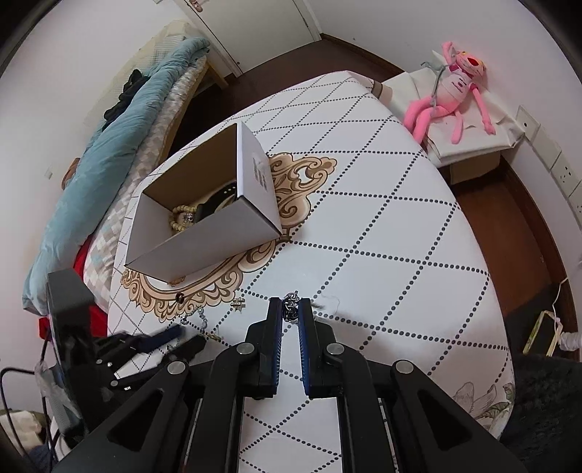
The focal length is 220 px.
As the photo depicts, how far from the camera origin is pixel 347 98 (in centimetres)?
26.4

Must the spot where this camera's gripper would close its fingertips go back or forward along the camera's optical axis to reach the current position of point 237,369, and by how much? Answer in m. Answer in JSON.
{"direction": "back", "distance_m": 0.065}

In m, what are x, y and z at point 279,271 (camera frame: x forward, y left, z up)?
(0.208, 0.009, -0.022)

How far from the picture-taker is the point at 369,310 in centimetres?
16.2

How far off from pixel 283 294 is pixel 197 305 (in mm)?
108

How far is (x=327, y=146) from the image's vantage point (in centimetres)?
24.2

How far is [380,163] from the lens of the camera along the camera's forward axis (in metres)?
0.20

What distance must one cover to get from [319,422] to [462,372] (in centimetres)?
11.9

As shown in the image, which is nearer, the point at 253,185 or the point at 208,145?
the point at 253,185

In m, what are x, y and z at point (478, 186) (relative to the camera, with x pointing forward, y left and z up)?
(0.522, -0.621, 0.201)

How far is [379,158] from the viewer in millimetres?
207

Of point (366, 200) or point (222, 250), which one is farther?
point (222, 250)

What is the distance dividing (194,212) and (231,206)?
0.15 meters

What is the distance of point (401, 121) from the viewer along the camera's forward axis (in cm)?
51.4

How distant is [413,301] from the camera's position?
0.15 meters

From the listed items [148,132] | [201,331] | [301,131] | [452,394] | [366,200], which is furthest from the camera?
[148,132]

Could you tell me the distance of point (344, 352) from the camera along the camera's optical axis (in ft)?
0.23

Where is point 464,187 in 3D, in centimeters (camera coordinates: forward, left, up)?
(54.4, -57.0, 19.7)

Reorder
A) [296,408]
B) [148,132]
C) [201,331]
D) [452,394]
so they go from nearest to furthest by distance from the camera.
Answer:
1. [452,394]
2. [296,408]
3. [201,331]
4. [148,132]

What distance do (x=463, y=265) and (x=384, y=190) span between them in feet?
0.33

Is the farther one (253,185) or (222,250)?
(222,250)

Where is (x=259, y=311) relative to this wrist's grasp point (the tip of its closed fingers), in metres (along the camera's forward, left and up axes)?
(0.071, 0.028, -0.022)

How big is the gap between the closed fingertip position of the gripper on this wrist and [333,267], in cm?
7.1

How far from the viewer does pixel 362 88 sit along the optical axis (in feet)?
0.86

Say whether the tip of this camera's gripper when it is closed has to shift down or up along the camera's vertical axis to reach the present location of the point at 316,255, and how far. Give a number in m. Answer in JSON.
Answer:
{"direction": "up", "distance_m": 0.030}

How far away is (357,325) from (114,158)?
0.70 m

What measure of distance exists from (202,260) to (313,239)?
12.1cm
